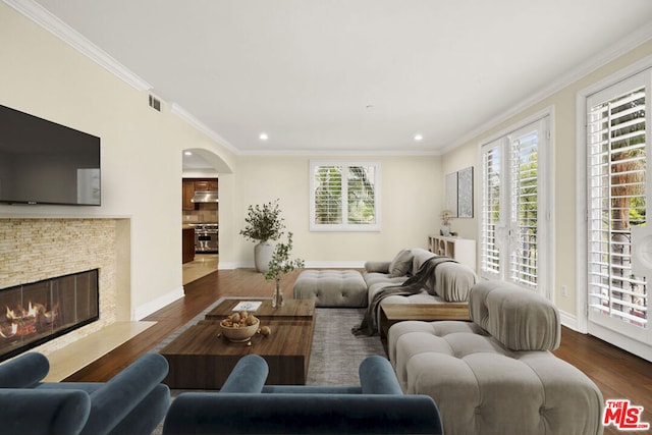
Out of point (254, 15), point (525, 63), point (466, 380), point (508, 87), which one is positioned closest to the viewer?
point (466, 380)

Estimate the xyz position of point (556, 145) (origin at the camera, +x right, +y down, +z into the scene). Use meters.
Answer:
(2.57, -0.81, 3.66)

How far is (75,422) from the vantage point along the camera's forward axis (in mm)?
801

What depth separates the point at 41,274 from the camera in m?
2.74

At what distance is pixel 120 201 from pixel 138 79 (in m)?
1.35

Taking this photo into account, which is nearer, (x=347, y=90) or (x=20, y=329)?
(x=20, y=329)

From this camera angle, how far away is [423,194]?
7.47m

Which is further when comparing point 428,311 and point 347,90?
point 347,90

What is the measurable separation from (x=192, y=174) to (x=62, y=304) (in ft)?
24.9

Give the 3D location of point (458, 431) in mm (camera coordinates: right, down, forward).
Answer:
(592, 953, 1462)

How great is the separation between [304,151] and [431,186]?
2994 millimetres

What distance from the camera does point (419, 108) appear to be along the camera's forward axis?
4.56 metres

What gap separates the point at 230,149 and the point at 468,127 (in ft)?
15.1

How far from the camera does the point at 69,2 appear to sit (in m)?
2.34

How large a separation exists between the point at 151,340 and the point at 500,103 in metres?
4.97

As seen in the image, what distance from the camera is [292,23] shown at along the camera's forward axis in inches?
101

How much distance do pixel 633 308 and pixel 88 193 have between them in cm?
477

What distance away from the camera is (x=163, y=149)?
429 cm

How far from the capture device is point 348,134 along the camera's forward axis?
5973 mm

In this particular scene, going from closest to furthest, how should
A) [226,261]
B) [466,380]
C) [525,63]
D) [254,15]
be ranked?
[466,380]
[254,15]
[525,63]
[226,261]

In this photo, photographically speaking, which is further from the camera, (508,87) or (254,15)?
(508,87)

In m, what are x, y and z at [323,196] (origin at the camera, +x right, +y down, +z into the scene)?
(-0.06, -0.48, 7.41)

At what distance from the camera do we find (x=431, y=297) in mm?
3244
